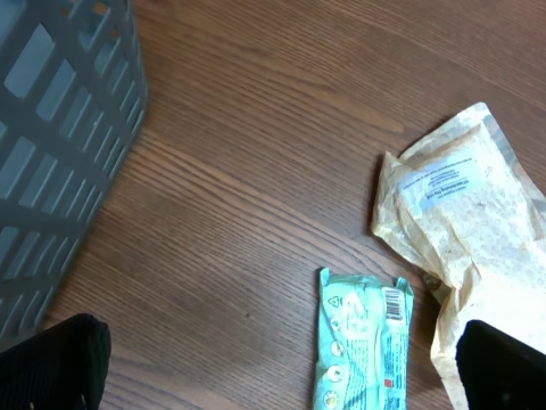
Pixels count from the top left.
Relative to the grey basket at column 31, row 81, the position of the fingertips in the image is lower.
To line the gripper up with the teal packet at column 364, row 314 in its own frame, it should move 6.9 cm right and 13.5 cm down.
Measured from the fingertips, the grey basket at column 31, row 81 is 13.0 cm away.
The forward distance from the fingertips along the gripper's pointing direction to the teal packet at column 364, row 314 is 15.6 cm.
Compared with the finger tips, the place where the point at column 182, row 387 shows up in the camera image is lower.
